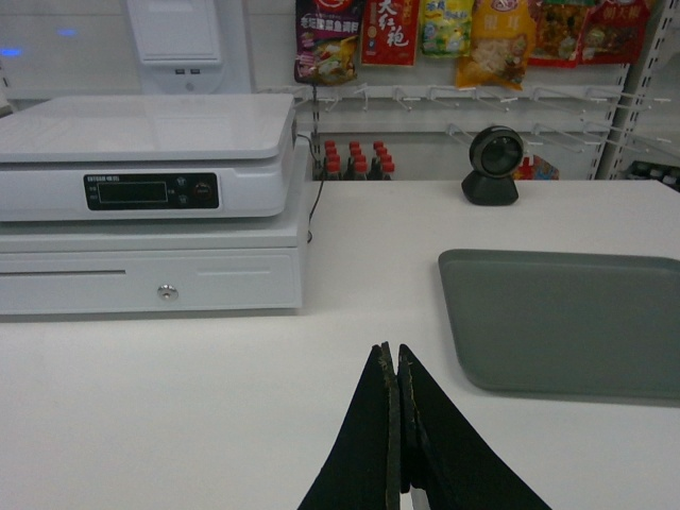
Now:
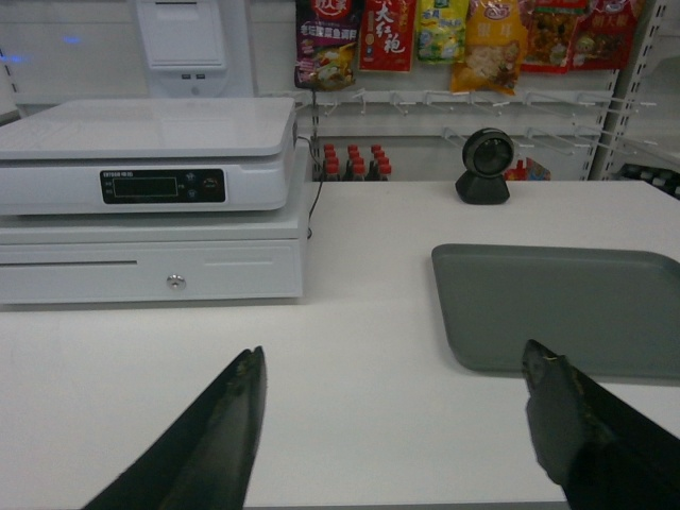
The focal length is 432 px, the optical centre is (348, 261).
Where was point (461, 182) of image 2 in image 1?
[468, 182]
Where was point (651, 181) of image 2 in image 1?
[662, 179]
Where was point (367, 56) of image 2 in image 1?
[369, 50]
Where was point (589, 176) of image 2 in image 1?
[596, 174]
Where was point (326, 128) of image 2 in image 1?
[327, 124]
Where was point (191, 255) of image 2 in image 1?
[183, 264]
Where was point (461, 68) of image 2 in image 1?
[467, 62]
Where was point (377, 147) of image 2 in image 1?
[380, 143]
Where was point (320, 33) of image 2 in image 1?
[321, 26]
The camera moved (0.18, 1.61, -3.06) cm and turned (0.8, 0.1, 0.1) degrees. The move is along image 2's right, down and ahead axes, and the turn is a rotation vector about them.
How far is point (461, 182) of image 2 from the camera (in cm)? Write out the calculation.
In image 1: (468, 182)
Lens distortion: small
Without the rotation = (468, 182) rotated by (-0.8, -0.1, -0.1) degrees = (467, 188)
Parallax in x = 467 - 461 = 6 px, too small to triangulate
Depth ~ 81.2 cm
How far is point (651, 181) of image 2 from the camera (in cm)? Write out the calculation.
In image 1: (662, 179)
Lens distortion: small
Without the rotation = (662, 179) rotated by (-0.8, -0.1, -0.1) degrees = (660, 185)
Parallax in x = 660 - 651 = 9 px, too small to triangulate
Depth ~ 123.2 cm
